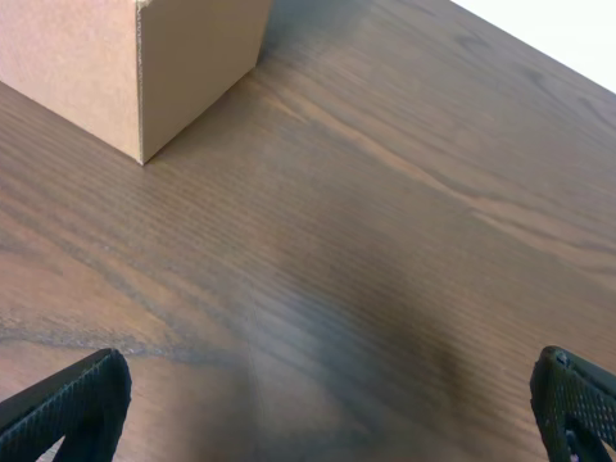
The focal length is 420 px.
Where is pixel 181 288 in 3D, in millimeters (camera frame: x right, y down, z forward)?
(-64, 29, 214)

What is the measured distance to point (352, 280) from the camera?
24.5 centimetres

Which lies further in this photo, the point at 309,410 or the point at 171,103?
the point at 171,103

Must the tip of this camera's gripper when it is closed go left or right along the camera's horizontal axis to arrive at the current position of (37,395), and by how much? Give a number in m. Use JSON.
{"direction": "left", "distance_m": 0.051}

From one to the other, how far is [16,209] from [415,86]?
12.57 inches

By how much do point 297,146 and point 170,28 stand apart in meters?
0.117

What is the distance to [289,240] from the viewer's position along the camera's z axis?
9.75 inches

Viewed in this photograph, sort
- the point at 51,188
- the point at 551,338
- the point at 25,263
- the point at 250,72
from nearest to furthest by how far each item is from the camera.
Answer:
the point at 25,263 → the point at 51,188 → the point at 551,338 → the point at 250,72

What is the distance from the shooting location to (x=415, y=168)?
1.036ft

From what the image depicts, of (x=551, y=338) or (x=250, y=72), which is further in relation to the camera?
(x=250, y=72)

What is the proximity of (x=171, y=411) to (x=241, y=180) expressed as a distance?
0.136 m

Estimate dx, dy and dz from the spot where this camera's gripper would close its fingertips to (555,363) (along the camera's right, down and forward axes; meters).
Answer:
(0.047, -0.007, -0.012)

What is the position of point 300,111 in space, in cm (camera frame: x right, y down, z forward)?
(-0.5, -9.0, 31.4)

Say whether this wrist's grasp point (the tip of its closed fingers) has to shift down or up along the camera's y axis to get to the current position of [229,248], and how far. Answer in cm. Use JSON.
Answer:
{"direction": "up", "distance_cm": 2.5}

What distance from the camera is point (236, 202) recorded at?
252mm

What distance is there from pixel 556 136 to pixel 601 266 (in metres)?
0.153

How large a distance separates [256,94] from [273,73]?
0.105ft

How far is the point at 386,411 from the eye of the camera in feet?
0.685

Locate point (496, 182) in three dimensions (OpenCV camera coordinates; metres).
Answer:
(0.156, -0.040, 0.337)

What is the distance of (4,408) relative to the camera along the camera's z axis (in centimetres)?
7.0

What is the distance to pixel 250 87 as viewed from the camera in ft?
1.022

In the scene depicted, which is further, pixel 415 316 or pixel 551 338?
pixel 551 338

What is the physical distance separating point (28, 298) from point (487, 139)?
355 mm

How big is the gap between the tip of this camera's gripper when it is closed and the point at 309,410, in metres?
0.116

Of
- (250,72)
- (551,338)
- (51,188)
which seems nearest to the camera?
(51,188)

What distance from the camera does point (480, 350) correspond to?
0.244 m

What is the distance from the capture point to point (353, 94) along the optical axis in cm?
34.4
